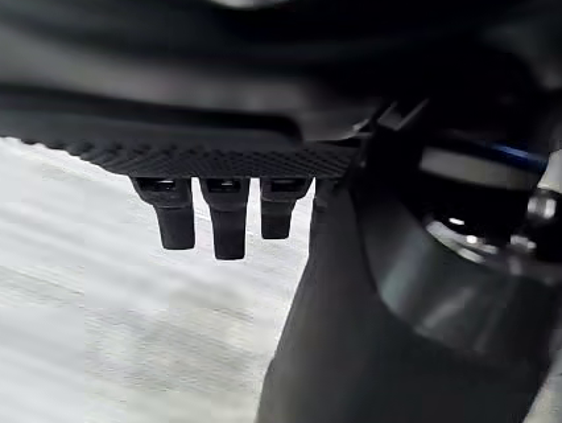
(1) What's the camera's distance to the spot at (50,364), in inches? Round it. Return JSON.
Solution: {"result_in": 22}
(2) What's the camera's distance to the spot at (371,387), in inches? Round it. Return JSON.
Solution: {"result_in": 3}
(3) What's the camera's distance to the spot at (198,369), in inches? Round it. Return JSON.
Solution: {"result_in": 23}
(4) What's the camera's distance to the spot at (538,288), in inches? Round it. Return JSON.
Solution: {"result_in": 2}
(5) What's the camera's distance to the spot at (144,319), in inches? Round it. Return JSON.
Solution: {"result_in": 23}
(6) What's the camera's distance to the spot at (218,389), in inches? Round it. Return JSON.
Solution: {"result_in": 23}
